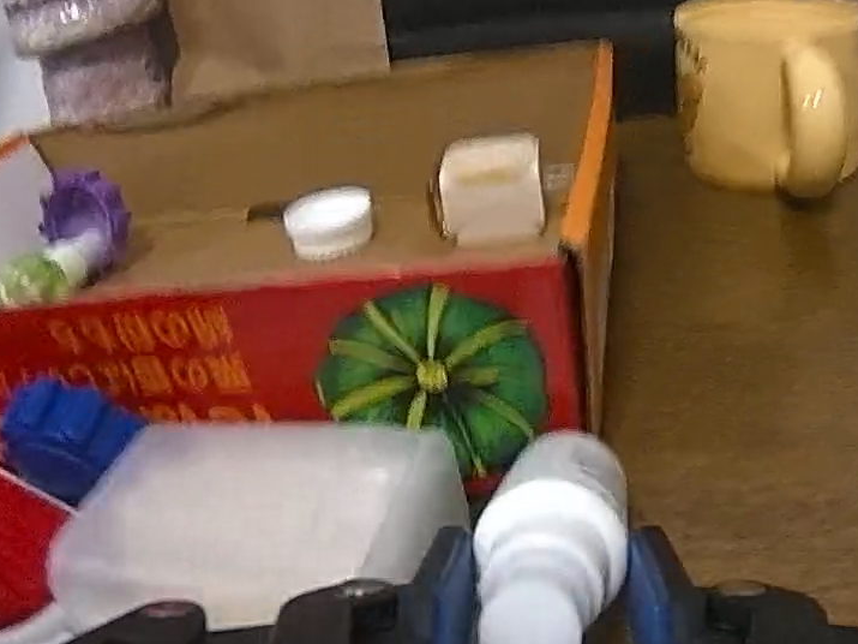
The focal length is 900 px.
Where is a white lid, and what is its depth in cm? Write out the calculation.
Location: (330, 220)
Edges: (286, 235), (374, 213)
Apparent size = sqrt((374 - 286)^2 + (235 - 213)^2) = 91 px
Actual size: about 4.1 cm
Distance from the camera = focal length * actual size / apparent size = 900 * 4.1 / 91 = 40.5 cm
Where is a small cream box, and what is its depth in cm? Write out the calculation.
Location: (490, 190)
Edges: (436, 196), (542, 185)
Apparent size = sqrt((542 - 436)^2 + (196 - 185)^2) = 107 px
Actual size: about 4.5 cm
Distance from the camera = focal length * actual size / apparent size = 900 * 4.5 / 107 = 37.9 cm
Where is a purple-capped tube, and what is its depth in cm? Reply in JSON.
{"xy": [70, 242], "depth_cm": 39.2}
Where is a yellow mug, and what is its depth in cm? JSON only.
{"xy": [772, 91], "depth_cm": 38.2}
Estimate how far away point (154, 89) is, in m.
0.650
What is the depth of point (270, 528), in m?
0.179
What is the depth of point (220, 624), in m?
0.165
